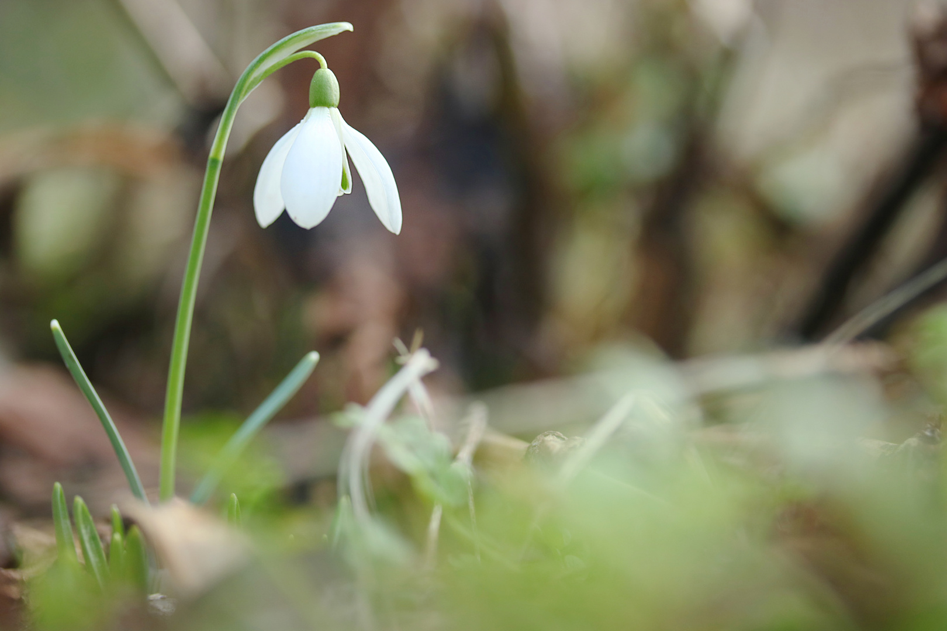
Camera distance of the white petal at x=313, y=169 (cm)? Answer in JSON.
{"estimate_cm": 15.8}
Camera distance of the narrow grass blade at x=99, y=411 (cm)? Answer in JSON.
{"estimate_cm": 17.0}
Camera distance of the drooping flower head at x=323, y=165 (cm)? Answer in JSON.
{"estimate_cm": 15.9}
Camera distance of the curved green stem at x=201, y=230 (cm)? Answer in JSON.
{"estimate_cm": 16.8}
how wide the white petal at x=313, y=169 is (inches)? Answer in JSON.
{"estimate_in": 0.4}
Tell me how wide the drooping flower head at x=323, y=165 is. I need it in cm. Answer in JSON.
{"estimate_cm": 2.8}
